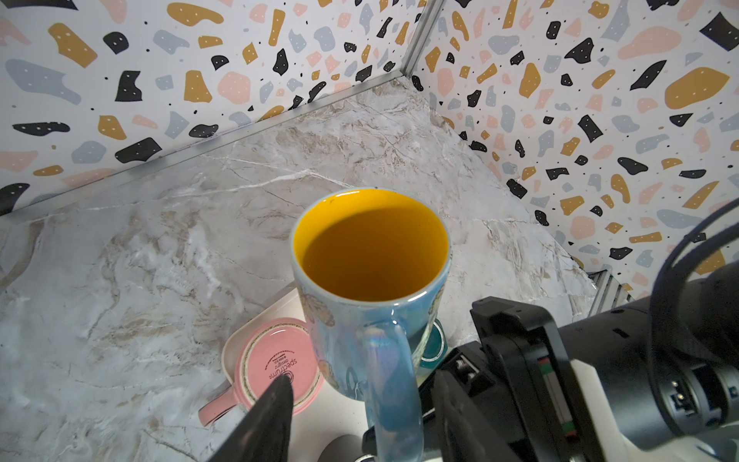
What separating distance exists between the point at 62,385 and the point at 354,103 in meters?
0.629

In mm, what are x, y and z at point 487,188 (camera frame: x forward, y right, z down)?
(638, 302, -125)

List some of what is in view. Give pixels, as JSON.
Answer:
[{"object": "mug", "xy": [372, 247]}]

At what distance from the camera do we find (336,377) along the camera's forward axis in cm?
14.7

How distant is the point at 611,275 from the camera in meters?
0.665

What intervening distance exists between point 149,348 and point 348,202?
335 mm

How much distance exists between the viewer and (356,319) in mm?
110

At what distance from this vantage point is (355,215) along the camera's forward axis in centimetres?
16.4

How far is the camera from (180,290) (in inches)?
13.90

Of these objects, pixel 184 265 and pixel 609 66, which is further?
pixel 609 66

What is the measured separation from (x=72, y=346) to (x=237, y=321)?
0.172 metres

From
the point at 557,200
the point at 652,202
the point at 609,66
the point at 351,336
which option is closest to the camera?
the point at 351,336

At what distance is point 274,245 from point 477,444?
0.397m

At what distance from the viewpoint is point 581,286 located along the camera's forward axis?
0.613 metres

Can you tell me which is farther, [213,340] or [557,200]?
[557,200]

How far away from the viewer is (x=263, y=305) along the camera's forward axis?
378 millimetres

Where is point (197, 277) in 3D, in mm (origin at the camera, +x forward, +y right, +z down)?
(365, -236, 45)

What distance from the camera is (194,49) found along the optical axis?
35.5 centimetres
